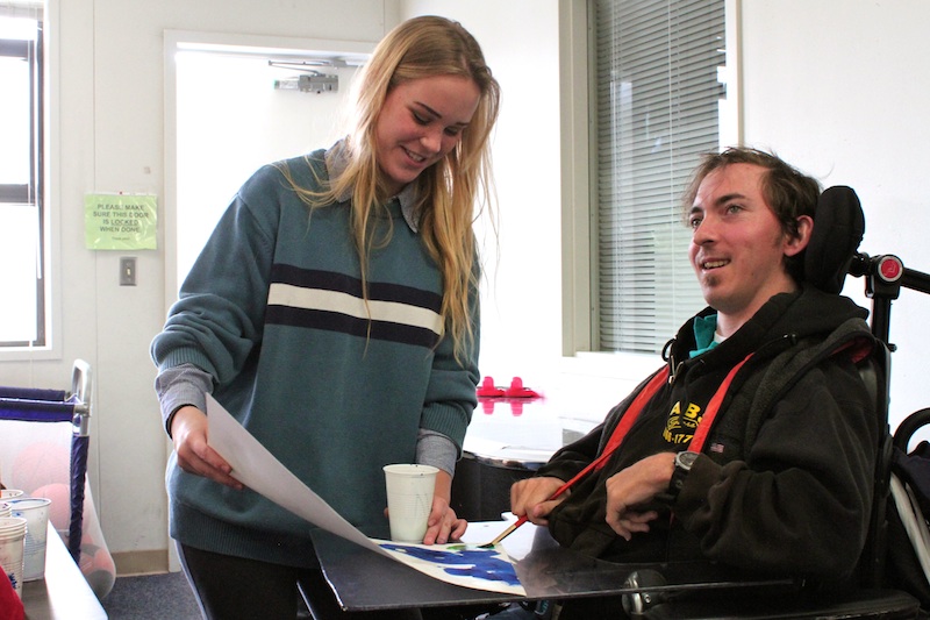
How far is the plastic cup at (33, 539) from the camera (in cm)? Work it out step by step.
Edges: (26, 497), (42, 579)
Actual span ≈ 12.1 cm
Span in pixels = √((42 − 26)² + (579 − 497)²) = 84 px
Focal length ≈ 910 px
Depth = focal length × actual span ÷ span in pixels = 910 × 12.1 ÷ 84 = 131.1 cm
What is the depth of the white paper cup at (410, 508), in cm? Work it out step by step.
Edges: (410, 464), (410, 543)
Actual span ≈ 10.2 cm
Span in pixels = 543 − 464 = 79 px
Depth = focal length × actual span ÷ span in pixels = 910 × 10.2 ÷ 79 = 117.5 cm
